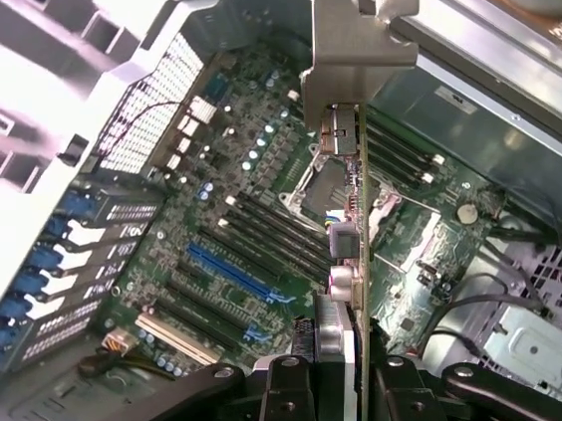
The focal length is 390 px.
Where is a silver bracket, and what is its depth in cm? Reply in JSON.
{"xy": [357, 56], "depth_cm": 9.8}
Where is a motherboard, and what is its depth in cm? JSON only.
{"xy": [231, 264], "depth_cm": 37.8}
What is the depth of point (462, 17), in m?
0.399
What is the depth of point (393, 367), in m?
0.106
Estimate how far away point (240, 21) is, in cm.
29.0
